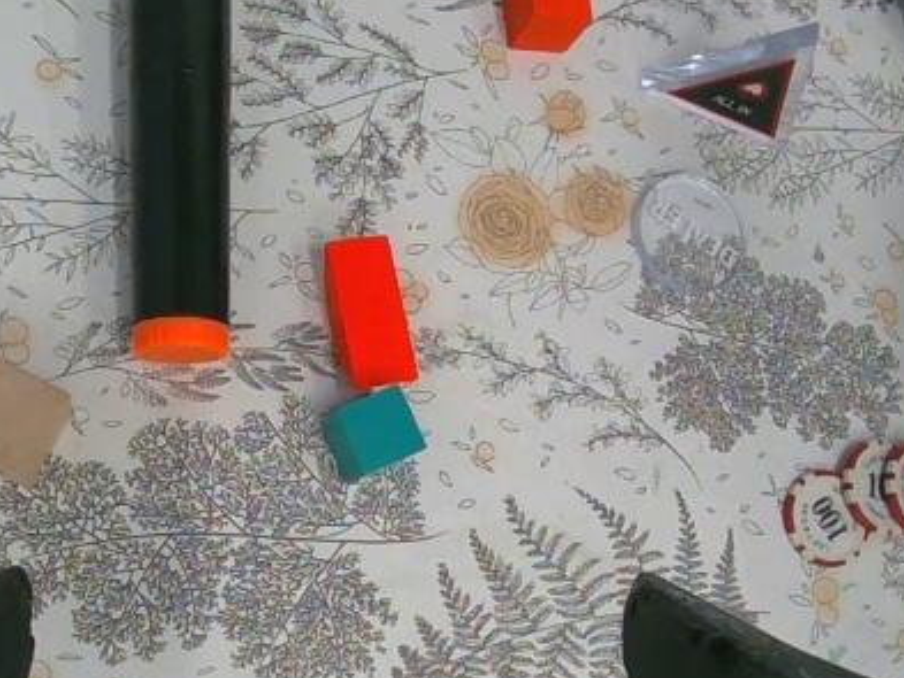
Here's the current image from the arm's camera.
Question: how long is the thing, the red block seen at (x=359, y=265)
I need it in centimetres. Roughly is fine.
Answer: 5 centimetres.

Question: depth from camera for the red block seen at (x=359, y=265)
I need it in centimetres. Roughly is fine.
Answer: About 35 centimetres from the camera.

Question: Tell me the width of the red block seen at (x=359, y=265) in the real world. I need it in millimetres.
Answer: Somewhere near 27 millimetres.

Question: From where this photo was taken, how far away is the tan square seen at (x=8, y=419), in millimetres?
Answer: Close to 305 millimetres.

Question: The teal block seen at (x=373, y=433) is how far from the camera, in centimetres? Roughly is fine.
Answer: The depth is 34 centimetres.

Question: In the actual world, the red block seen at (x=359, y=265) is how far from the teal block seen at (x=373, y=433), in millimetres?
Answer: Looks like 63 millimetres.

